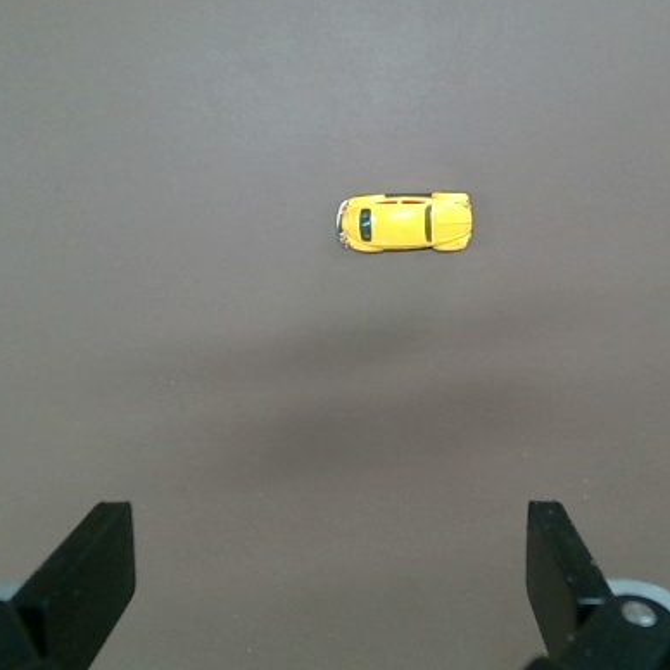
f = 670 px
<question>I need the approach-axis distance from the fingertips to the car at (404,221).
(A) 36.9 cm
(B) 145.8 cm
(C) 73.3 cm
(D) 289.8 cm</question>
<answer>A</answer>
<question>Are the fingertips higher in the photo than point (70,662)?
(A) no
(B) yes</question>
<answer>B</answer>
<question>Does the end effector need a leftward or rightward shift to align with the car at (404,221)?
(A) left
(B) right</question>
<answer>B</answer>
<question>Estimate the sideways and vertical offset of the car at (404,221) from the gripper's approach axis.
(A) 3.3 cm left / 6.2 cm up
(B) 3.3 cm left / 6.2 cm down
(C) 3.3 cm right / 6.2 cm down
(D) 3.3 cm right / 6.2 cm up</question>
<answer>D</answer>
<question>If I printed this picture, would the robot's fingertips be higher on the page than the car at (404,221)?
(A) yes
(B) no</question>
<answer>B</answer>
